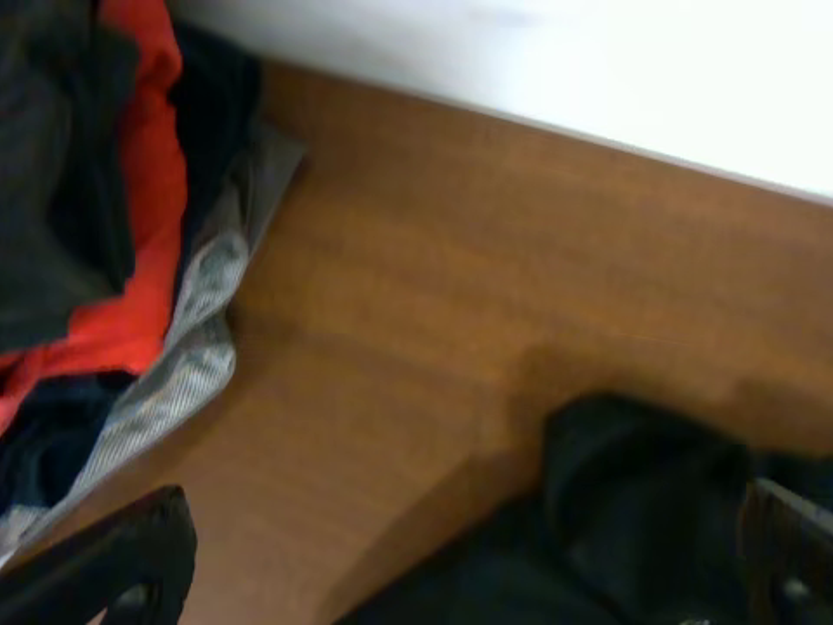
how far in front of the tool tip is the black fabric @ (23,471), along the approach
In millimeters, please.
111mm

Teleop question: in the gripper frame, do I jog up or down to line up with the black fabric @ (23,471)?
down

